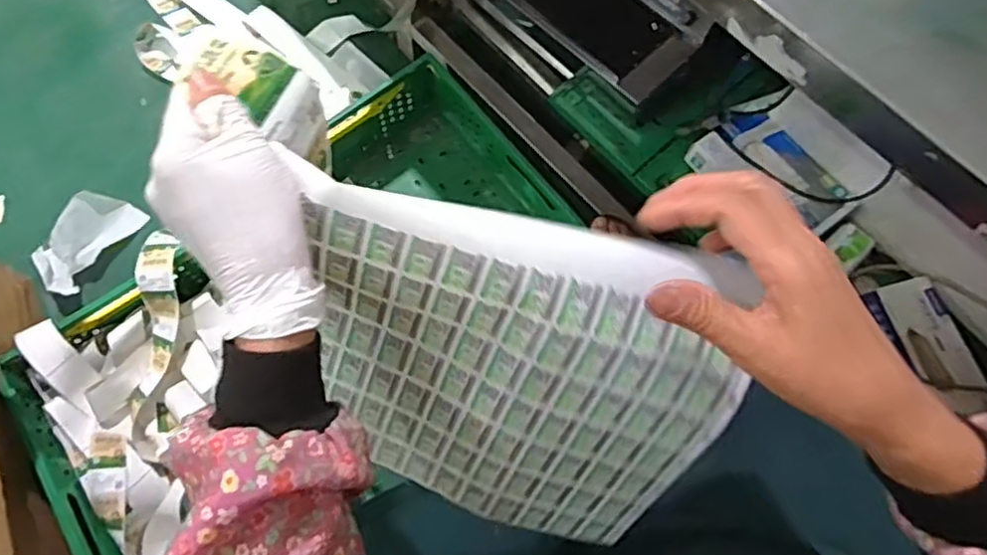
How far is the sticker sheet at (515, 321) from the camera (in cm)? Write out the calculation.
Opposite edges: (277, 156), (755, 275)
Actual size ≈ 28.0 cm
Apparent size = √((755 - 277)² + (275 - 156)²) = 493 px
Focal length ≈ 680 px
Distance = focal length · actual size / apparent size = 680 · 28.0 / 493 = 38.6 cm
